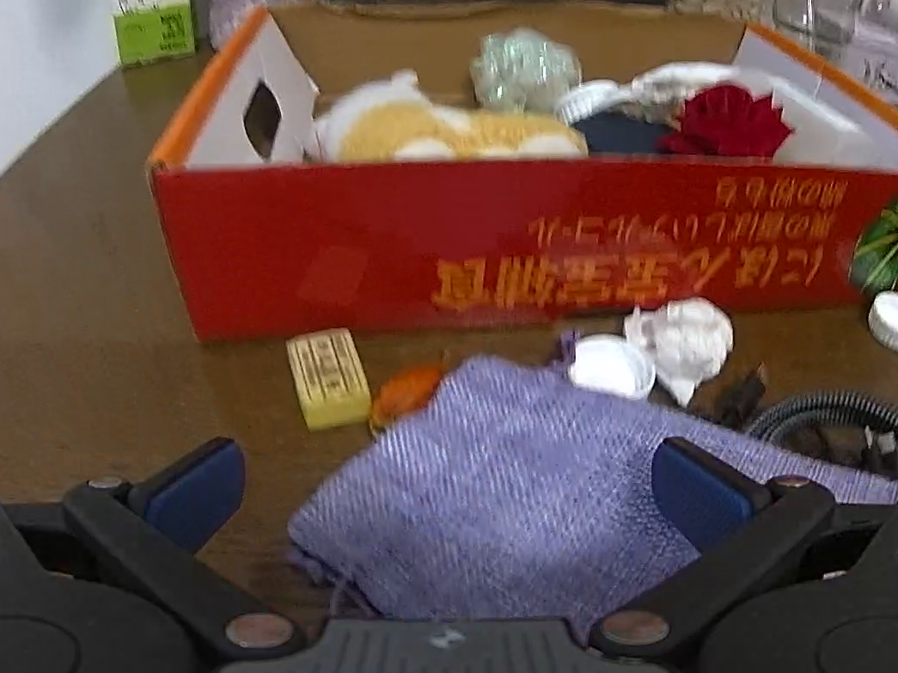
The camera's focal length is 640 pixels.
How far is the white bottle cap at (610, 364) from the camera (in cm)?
21.6
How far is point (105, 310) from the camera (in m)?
0.24
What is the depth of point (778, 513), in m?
0.08
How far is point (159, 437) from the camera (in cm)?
19.0
